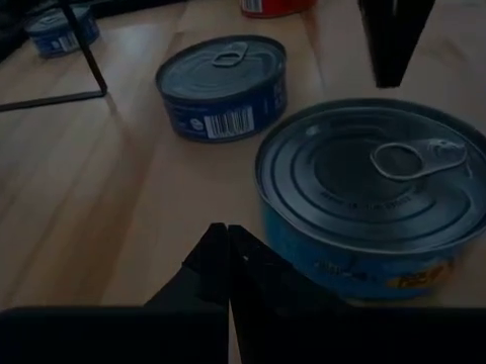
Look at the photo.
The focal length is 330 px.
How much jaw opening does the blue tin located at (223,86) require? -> About 76 mm.
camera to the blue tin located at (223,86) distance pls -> I'd say 192 mm.
